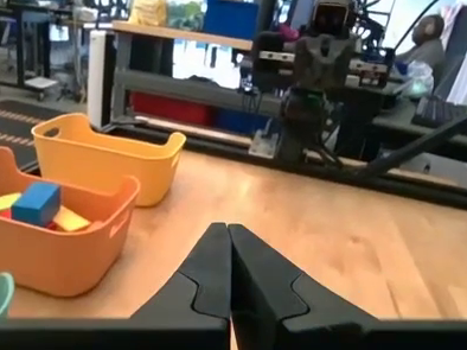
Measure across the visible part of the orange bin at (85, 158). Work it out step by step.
Real span ≈ 19.4 cm
Opposite edges: (34, 145), (175, 172)
Apparent span = √((175 - 34)² + (172 - 145)²) = 144 px
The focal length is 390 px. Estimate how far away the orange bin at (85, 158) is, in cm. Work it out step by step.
Depth = focal length × real span / apparent span = 390 × 19.4 / 144 = 52.5 cm
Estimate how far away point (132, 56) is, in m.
2.779
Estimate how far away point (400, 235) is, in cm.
56.1
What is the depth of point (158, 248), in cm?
44.8
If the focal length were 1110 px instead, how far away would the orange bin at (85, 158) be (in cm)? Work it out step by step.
Depth = focal length × real span / apparent span = 1110 × 19.4 / 144 = 149.5 cm
